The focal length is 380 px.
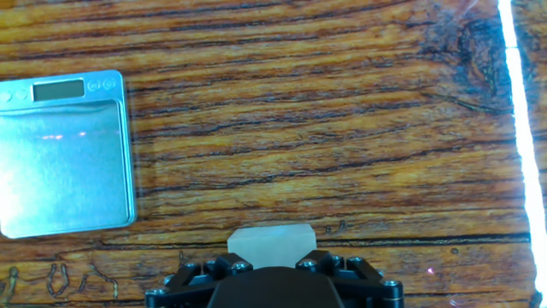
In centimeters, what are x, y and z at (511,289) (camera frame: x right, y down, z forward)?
(19.0, 10.5, 31.3)

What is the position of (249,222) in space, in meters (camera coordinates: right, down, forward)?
(-0.023, 0.052, 0.318)

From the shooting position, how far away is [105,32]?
1.070ft

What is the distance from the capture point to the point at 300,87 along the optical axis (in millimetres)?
323

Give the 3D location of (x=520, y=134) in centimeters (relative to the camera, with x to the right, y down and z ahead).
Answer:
(20.1, -2.0, 31.9)

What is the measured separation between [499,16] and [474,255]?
19.9 cm

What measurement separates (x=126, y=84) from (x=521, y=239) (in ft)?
1.15

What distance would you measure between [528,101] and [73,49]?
0.38 meters

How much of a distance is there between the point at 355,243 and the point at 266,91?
0.14 metres

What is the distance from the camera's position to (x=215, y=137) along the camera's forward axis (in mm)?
322

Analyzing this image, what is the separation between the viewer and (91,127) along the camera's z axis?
0.31 metres

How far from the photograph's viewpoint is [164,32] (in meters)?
0.33

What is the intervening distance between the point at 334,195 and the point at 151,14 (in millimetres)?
216

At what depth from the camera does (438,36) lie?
0.32 m

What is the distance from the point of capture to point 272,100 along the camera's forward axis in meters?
0.32

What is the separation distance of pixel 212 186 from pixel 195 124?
5.3 cm

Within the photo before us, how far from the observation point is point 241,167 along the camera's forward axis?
320mm

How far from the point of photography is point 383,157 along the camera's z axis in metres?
0.32
